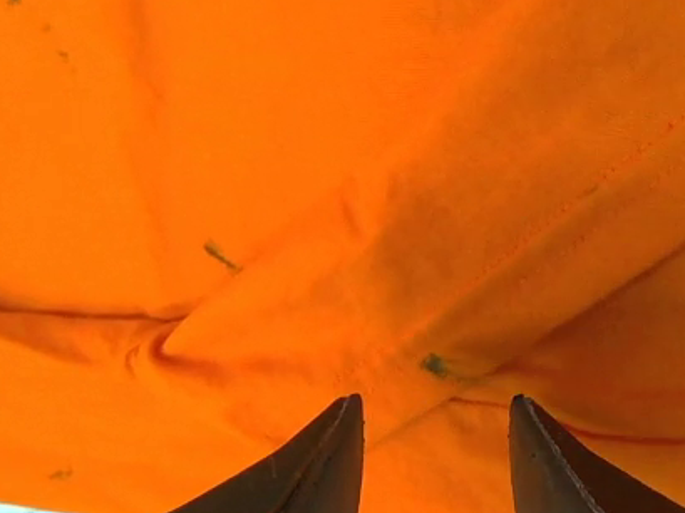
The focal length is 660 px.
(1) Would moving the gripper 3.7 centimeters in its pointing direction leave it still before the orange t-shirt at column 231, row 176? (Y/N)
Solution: Y
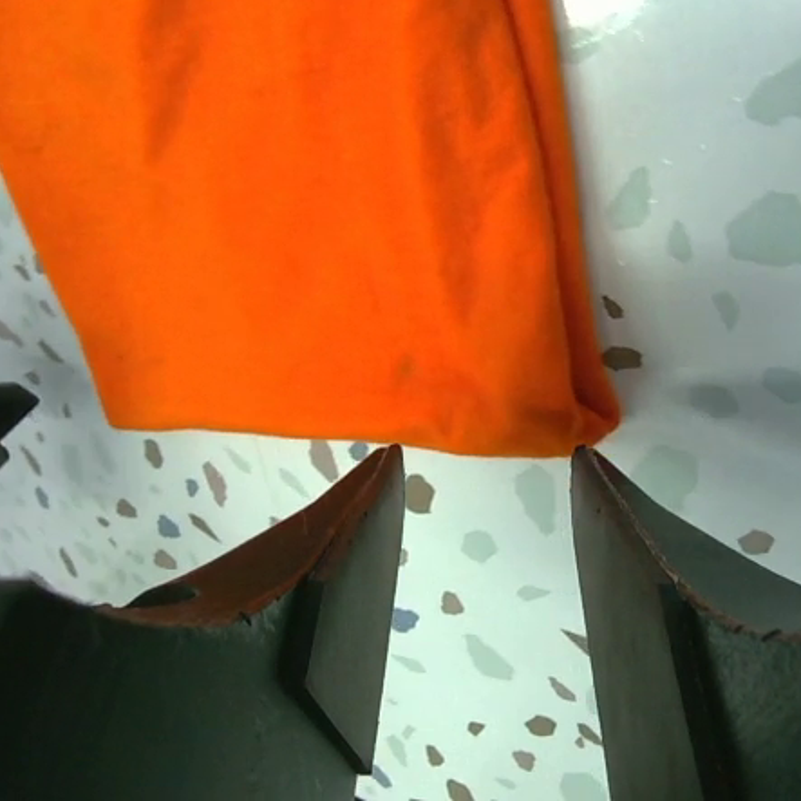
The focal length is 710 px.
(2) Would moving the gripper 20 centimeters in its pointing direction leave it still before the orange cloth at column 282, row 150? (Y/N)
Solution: N
